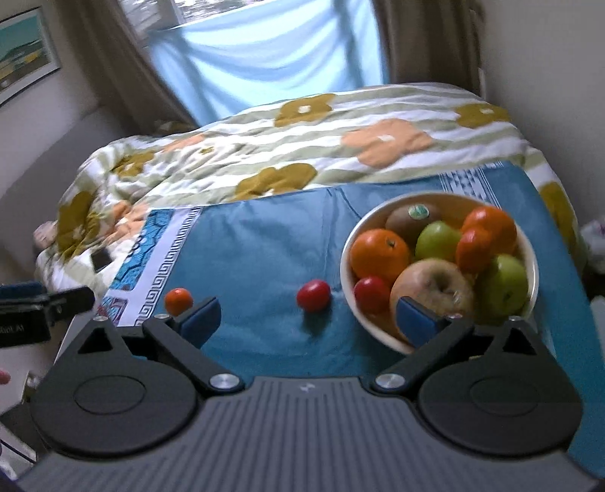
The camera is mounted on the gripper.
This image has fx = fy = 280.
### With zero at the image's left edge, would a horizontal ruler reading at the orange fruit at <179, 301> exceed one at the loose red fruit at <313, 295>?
no

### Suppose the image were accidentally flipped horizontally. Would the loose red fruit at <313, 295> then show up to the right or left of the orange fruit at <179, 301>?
left

